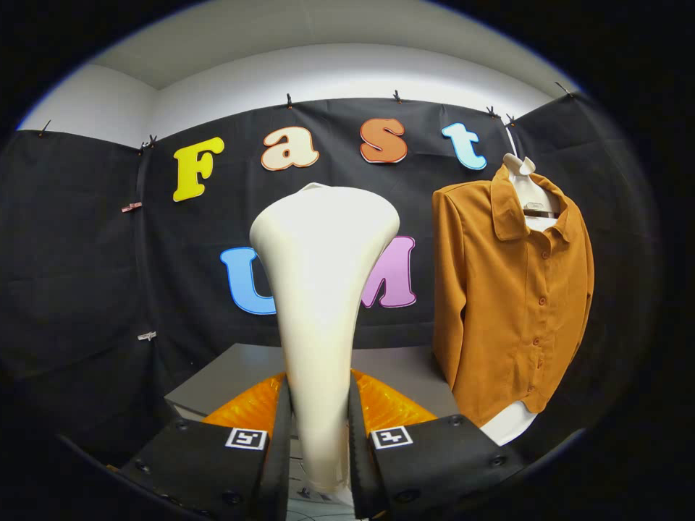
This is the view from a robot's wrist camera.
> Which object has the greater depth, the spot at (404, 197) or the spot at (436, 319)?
the spot at (404, 197)
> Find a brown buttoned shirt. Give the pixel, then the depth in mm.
(510, 290), 358 mm
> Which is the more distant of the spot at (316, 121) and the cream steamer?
the spot at (316, 121)
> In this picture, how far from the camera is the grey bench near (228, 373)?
approximately 421 mm
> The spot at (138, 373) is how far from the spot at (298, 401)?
approximately 1260 mm
